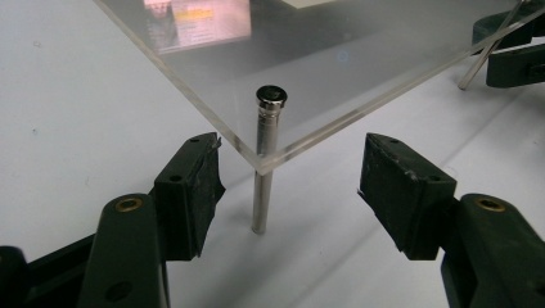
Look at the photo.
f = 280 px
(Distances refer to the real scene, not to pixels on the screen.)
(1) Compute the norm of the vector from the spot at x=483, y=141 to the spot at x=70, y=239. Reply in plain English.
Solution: In the real scene, the spot at x=483, y=141 and the spot at x=70, y=239 are separated by 25 centimetres, point to point.
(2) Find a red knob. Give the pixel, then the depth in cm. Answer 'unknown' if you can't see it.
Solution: unknown
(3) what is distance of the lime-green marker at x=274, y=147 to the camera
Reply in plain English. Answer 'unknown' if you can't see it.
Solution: unknown
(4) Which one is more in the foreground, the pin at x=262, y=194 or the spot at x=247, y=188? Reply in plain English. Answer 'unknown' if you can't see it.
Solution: Of the pin at x=262, y=194 and the spot at x=247, y=188, the lower depth value goes to the pin at x=262, y=194.
